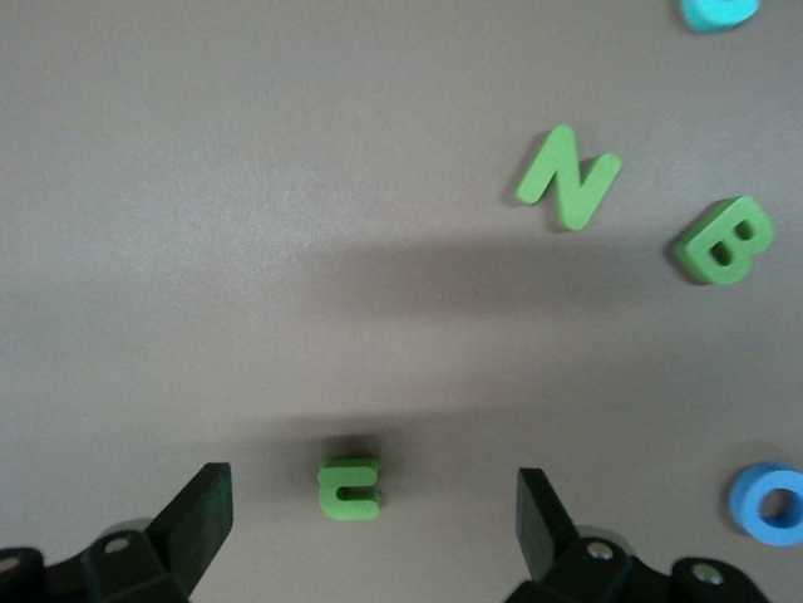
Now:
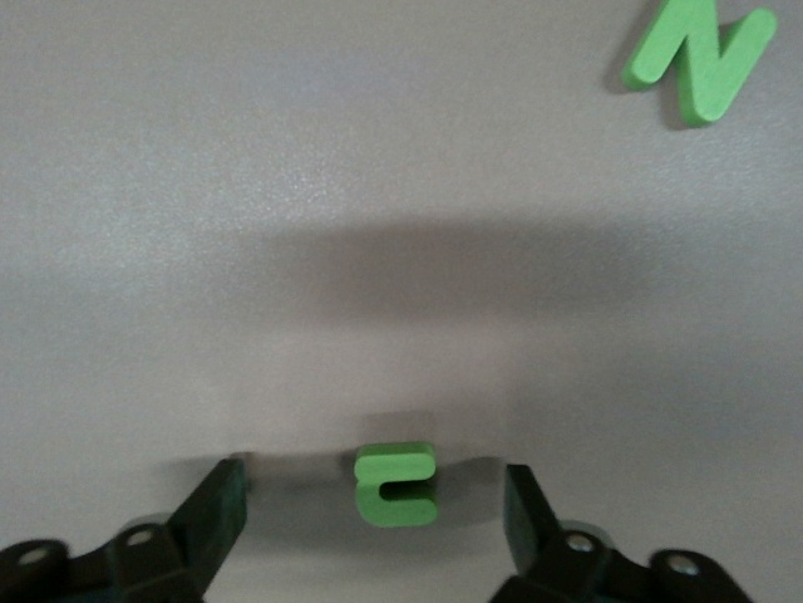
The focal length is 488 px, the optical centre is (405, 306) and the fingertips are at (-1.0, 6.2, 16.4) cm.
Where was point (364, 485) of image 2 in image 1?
[325, 488]
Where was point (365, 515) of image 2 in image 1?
[325, 510]
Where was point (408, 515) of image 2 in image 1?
[357, 511]
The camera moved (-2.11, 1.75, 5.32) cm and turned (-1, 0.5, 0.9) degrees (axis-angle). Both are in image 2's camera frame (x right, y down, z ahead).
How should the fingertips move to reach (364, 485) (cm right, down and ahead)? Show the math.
In image 1: (325, 488)
Lens distortion: small
With the camera's turn undone = (325, 488) rotated by (1, -0.5, -0.9) degrees = (324, 480)
Parallax in x = 324 - 364 = -40 px
Pixels from centre = 324 - 405 = -81 px
Depth = (focal length * move right - pixels from centre * move ahead) / parallax = (488 * (-2.11) - (-81) * 5.32) / (-40) = (-1029.68 - (-430.92)) / (-40) = -598.76 / (-40) = 15.0 cm
Right of the camera = (x - centre x) * depth / focal length = (364 - 405) * 15.0 / 488 = -1.3 cm
Down from the camera = (y - centre y) * depth / focal length = (485 - 306) * 15.0 / 488 = 5.5 cm
From the fingertips = (right, down, depth) - fingertips = (-1.3, 5.5, 15.0) - (-1.0, 6.2, 16.4) = (-0.3, -0.7, -1.4) cm
Would closing now pinch that exact spot? yes
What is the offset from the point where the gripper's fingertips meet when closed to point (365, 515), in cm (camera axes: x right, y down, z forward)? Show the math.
In image 1: (325, 510)
Lens distortion: small
With the camera's turn undone = (325, 510) rotated by (1, -0.5, -0.9) degrees = (324, 502)
Parallax in x = 324 - 365 = -41 px
Pixels from centre = 324 - 405 = -81 px
Depth = (focal length * move right - pixels from centre * move ahead) / parallax = (488 * (-2.11) - (-81) * 5.32) / (-41) = (-1029.68 - (-430.92)) / (-41) = -598.76 / (-41) = 14.6 cm
Right of the camera = (x - centre x) * depth / focal length = (365 - 405) * 14.6 / 488 = -1.2 cm
Down from the camera = (y - centre y) * depth / focal length = (515 - 306) * 14.6 / 488 = 6.3 cm
From the fingertips = (right, down, depth) - fingertips = (-1.2, 6.3, 14.6) - (-1.0, 6.2, 16.4) = (-0.2, 0.1, -1.8) cm
Would closing now pinch that exact spot? yes
